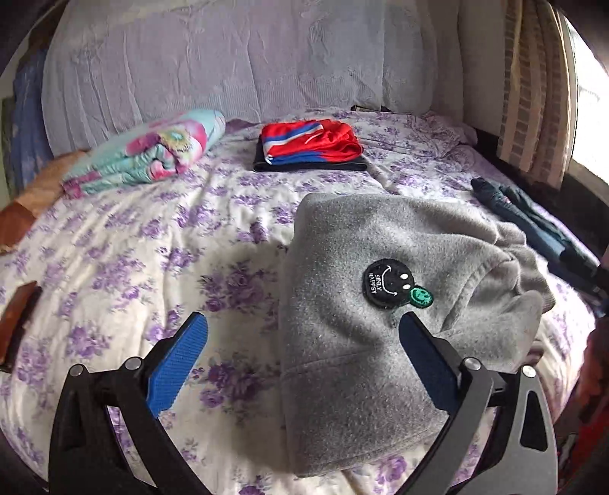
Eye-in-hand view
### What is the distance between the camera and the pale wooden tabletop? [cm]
Not found.

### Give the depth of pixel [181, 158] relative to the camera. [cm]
42.3

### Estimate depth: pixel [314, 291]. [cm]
15.1

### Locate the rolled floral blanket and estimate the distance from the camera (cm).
[145, 156], 40.0cm

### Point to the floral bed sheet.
[126, 266]

